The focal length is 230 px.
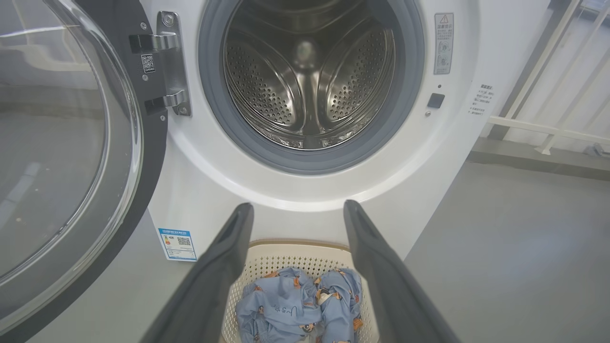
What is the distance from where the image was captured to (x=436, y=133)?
39.8 cm

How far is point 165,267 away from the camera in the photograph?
0.549 metres

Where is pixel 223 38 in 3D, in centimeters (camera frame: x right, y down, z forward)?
(-10.7, -16.9, 30.6)

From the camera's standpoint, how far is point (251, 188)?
1.489 feet

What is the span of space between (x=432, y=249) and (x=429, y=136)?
0.471m

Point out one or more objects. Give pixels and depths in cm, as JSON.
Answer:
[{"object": "cream basket", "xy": [296, 252], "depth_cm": 51.8}, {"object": "white washing machine", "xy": [190, 180], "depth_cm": 42.1}, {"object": "crumpled light blue clothes", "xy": [296, 310], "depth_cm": 43.1}]

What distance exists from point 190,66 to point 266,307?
0.433m

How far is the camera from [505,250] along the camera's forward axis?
2.477 ft

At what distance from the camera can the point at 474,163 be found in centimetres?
128.9

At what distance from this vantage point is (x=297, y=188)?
0.462 meters

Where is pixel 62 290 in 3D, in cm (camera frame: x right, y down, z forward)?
(-26.1, 13.3, 23.9)

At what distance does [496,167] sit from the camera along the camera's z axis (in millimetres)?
1280

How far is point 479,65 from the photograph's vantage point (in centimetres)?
32.9

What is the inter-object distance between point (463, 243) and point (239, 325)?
28.36 inches

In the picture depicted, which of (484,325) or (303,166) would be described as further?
(484,325)

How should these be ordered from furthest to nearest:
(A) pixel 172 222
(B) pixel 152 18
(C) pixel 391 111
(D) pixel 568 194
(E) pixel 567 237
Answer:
(D) pixel 568 194, (E) pixel 567 237, (A) pixel 172 222, (C) pixel 391 111, (B) pixel 152 18

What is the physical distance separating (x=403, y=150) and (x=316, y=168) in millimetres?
159

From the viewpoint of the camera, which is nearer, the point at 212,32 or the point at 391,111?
the point at 212,32
